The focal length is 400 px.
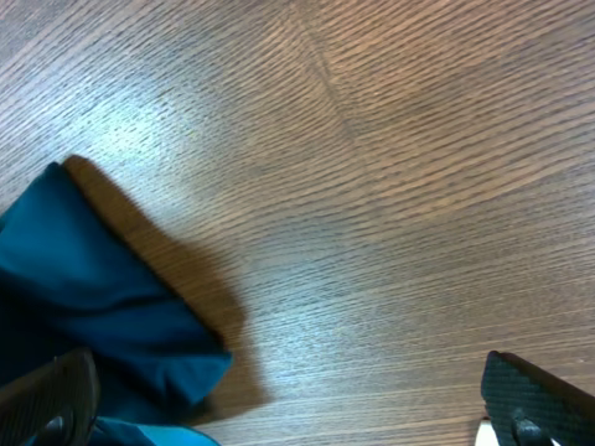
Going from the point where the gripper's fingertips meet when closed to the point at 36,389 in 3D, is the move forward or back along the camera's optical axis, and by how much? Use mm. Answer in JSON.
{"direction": "back", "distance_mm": 23}

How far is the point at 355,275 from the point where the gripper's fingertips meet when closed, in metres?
0.105

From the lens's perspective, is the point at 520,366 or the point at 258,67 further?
the point at 258,67

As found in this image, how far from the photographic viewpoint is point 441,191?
16.6 centimetres

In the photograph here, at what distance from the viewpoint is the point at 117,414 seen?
205mm

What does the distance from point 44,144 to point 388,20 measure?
0.180m

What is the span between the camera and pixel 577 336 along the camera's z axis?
18.1 cm

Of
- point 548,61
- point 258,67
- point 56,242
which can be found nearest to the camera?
point 548,61

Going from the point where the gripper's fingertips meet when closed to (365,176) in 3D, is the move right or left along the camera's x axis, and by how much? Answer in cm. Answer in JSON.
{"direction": "right", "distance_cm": 2.9}

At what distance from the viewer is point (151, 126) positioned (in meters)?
0.187

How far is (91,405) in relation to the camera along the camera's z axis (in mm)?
91

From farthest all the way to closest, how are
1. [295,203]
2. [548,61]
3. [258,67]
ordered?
[295,203] → [258,67] → [548,61]

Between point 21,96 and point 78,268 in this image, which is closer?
point 21,96

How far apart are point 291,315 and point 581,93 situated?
0.160 metres

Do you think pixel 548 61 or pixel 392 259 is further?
pixel 392 259

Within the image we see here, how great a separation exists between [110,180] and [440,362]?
19.5cm

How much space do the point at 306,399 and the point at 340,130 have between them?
167 mm

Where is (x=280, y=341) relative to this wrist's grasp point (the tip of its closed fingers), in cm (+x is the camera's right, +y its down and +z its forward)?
(-1.0, 3.3, 13.4)

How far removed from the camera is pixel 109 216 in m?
0.218

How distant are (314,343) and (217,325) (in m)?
0.058

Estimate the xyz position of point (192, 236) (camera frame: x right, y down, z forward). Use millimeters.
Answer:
(-55, 7, 210)

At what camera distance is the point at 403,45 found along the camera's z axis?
0.478 ft

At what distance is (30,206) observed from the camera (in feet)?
0.685

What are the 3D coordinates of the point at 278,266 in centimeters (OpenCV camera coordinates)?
(-1.0, 2.2, 20.5)

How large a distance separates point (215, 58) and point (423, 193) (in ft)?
0.339

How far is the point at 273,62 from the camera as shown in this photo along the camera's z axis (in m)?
0.160

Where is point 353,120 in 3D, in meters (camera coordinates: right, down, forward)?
(0.023, -0.041, 0.163)
